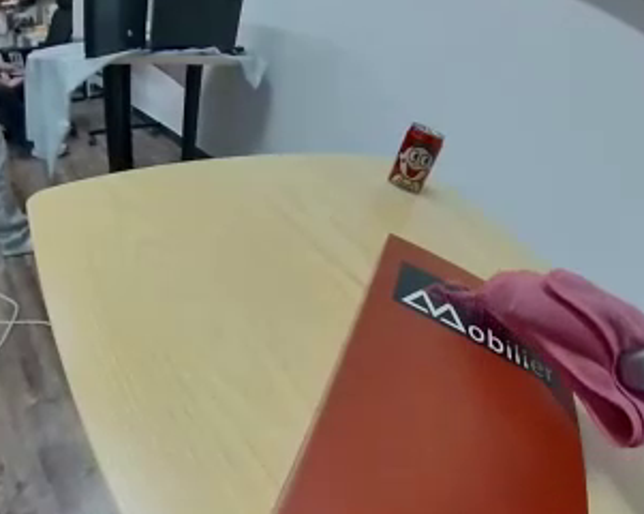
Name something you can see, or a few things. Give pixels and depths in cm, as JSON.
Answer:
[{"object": "book", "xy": [452, 442], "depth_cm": 13.3}, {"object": "cloth", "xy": [568, 339], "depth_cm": 17.4}]

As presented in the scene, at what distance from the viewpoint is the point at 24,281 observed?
99.9 centimetres

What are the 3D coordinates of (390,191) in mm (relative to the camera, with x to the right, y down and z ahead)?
(95, -92, 472)

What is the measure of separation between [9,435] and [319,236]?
39.24 inches

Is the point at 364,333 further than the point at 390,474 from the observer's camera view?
Yes

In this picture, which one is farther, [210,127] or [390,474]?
[210,127]

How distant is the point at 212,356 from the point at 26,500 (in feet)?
2.87

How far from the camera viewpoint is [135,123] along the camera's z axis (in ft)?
8.13

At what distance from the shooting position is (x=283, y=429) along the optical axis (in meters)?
0.15

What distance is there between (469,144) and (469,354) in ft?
3.29

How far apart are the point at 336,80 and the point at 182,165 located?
114.4 centimetres

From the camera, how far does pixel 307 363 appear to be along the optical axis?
187mm

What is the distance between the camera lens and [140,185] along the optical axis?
312mm

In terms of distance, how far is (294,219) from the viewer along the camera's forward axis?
1.069 feet

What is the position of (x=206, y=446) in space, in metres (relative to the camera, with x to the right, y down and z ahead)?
(-0.054, 0.087, 0.127)

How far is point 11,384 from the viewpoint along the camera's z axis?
26.32 inches

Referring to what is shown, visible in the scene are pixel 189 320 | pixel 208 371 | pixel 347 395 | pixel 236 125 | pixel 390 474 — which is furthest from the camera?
pixel 236 125

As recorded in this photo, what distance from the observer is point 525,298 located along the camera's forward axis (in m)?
0.19
